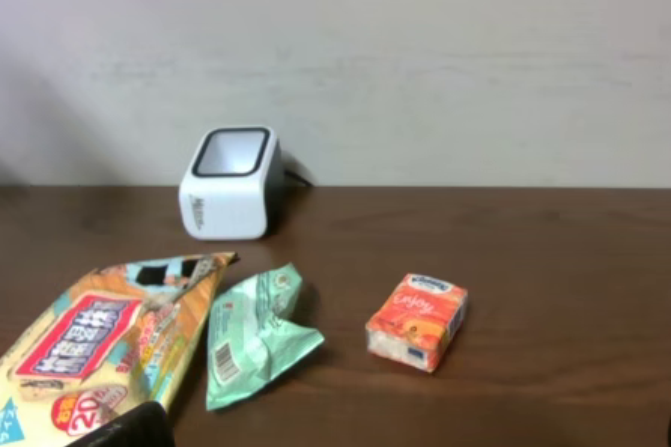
To keep clear of the barcode at 226,369, which way should the gripper head, left or right, from the camera's view?
right
To push the barcode at 226,369 toward the gripper, which side of it should your hand go on, left or right, as seen from the camera?
left
To come at the green packet at 259,342 from its side facing away from the gripper, should you approach it from its right or left, in the camera's view?
left
